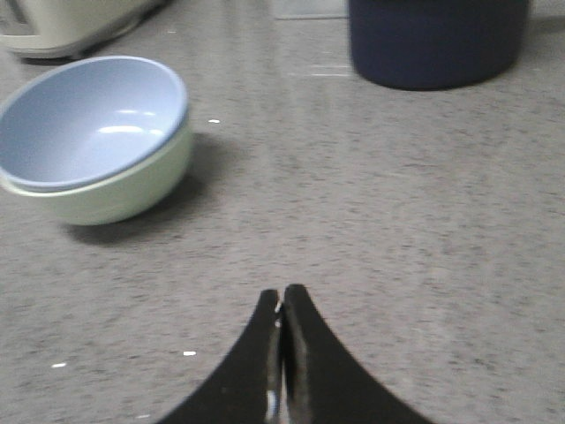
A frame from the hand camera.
Let me know the depth of the spot at 525,55. Use cm. Tell me briefly.
Around 40.4 cm.

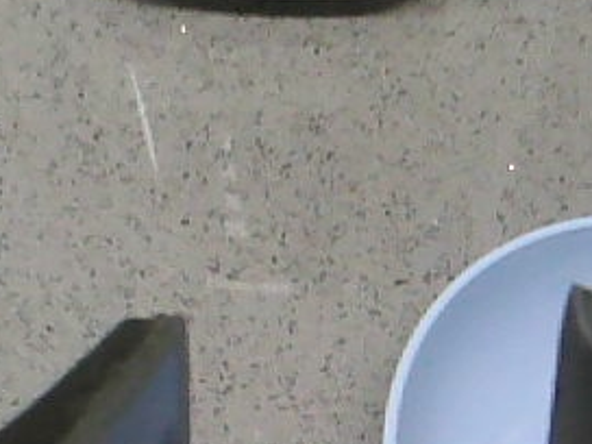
Let me know the depth of the spot at 286,157. Use cm. Tell me briefly.
Around 35.9 cm.

